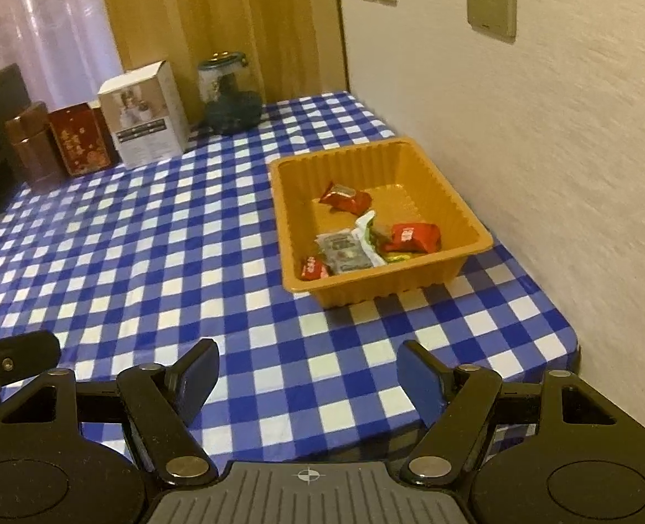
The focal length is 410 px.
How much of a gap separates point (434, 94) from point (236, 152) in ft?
1.308

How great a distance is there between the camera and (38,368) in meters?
0.144

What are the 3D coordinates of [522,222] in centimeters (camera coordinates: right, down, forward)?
(23.2, -4.4, 43.8)

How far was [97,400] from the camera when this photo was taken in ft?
0.263

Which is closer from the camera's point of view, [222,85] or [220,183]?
[220,183]

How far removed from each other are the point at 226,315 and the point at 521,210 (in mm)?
359

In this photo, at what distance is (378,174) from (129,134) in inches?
20.27

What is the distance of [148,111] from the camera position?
728 millimetres

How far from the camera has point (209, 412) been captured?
366mm

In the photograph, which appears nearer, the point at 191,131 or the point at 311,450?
the point at 311,450

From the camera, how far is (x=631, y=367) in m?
0.294

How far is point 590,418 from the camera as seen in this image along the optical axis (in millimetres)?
72

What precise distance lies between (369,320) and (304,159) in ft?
0.879

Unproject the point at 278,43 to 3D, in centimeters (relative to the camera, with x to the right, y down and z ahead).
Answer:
(-9.6, -49.5, 84.5)

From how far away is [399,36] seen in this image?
60.4cm

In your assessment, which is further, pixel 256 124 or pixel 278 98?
pixel 278 98

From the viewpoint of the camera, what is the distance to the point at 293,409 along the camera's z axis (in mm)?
361

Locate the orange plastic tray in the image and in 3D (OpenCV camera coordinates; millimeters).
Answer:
(469, 232), at (160, -31, 431)
